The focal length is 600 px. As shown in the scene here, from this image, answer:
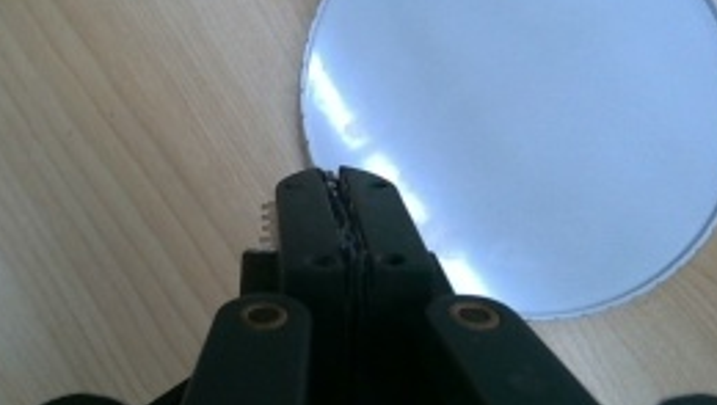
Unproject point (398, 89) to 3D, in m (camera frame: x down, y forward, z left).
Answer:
(-0.043, 0.232, -0.015)

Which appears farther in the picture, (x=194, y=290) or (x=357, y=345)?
(x=194, y=290)

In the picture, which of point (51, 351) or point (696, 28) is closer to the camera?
point (51, 351)

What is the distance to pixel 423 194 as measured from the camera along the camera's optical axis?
0.754 ft

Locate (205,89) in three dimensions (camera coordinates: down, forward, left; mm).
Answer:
(-46, 235, 62)

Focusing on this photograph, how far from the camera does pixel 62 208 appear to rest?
0.225m

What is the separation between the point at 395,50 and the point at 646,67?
0.316 ft

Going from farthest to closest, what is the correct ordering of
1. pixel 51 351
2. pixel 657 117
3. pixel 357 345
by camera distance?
pixel 657 117, pixel 51 351, pixel 357 345

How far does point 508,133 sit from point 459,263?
5.3 centimetres

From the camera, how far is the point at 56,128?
228 mm

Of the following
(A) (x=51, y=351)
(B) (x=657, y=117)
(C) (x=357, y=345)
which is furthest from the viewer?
(B) (x=657, y=117)

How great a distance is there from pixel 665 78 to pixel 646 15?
2.6 cm

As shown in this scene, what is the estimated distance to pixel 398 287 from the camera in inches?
3.29

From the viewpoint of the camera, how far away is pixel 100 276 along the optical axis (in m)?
0.224

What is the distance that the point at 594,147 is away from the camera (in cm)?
23.9

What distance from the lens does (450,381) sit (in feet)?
0.218

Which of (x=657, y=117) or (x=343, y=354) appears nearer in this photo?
(x=343, y=354)

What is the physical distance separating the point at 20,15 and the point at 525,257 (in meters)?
0.223

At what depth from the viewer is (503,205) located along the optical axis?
0.233 meters

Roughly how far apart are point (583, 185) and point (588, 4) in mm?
72

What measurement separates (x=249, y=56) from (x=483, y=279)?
12.5 centimetres

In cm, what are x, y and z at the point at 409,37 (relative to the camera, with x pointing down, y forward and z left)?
(-6.4, 23.5, -1.9)

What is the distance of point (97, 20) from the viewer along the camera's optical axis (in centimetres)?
23.3
